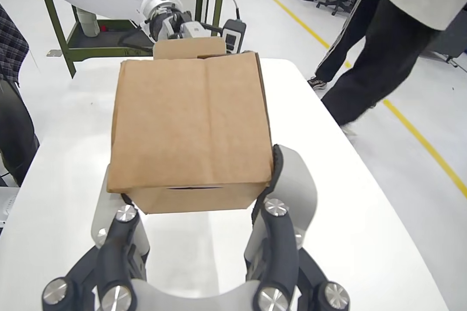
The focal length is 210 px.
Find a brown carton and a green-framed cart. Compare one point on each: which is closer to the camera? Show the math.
Brown carton: pixel (190, 138), depth ≈ 10.2 cm
Green-framed cart: pixel (76, 48), depth ≈ 92.1 cm
Depths: 10.2 < 92.1
Closer: brown carton
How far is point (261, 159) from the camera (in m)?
0.094
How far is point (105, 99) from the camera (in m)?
0.456
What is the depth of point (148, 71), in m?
0.115
